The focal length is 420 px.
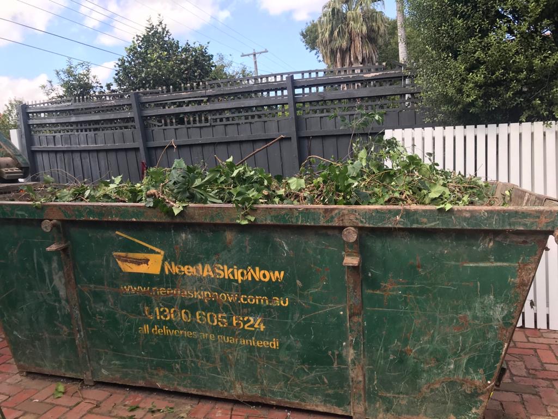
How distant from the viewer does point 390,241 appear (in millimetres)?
2189

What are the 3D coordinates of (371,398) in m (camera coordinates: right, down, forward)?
(0.52, 1.06, 2.38)

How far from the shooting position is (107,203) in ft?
8.76

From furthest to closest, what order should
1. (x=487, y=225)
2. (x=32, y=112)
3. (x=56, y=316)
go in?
(x=32, y=112) → (x=56, y=316) → (x=487, y=225)

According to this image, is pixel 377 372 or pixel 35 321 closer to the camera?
pixel 377 372

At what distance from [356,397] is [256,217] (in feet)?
3.83

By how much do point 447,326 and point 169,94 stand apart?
5.84 metres

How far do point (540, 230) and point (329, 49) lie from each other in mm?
19553

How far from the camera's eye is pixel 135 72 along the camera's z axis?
10336mm

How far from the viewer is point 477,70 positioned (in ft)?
12.9

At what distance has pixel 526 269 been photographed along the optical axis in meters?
2.02

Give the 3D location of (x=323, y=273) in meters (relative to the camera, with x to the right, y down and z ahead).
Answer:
(0.25, 0.35, 2.32)

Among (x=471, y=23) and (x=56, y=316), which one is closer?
(x=56, y=316)

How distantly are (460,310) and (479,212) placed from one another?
1.72 feet

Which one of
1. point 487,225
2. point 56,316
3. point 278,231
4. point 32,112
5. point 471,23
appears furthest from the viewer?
point 32,112

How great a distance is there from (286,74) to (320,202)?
412 cm

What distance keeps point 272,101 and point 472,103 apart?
2.92 meters

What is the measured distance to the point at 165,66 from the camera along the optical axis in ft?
33.4

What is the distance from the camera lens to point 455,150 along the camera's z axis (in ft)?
13.6

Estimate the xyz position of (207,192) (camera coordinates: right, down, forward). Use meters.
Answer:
(-0.43, -0.10, 2.54)

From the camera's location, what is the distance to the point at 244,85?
6.37 meters

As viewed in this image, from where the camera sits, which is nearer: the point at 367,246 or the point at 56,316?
the point at 367,246

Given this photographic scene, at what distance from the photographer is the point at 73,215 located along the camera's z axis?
271 cm
